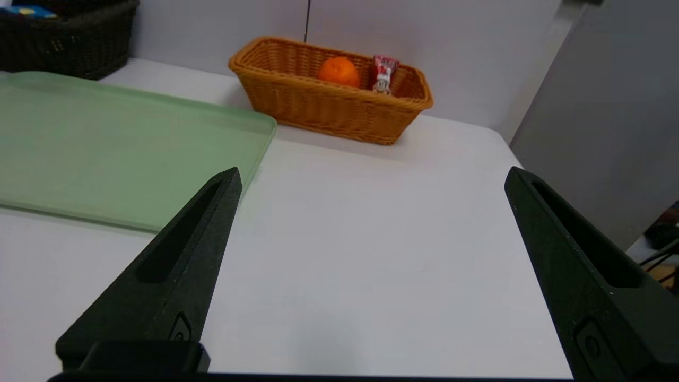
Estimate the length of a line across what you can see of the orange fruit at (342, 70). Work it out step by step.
Real size ≈ 5.9 cm
Edge pixels: (321, 66), (358, 74)
Size in the image = sqrt((358 - 321)^2 + (74 - 66)^2) = 38 px
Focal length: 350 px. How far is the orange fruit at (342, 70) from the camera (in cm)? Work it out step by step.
Distance from the camera = focal length * real size / size in the image = 350 * 5.9 / 38 = 54.3 cm
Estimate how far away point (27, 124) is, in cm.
40.8
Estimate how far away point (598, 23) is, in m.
0.576
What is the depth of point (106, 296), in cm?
6.8
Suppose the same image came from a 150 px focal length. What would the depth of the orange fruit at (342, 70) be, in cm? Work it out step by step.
Distance from the camera = focal length * real size / size in the image = 150 * 5.9 / 38 = 23.3 cm
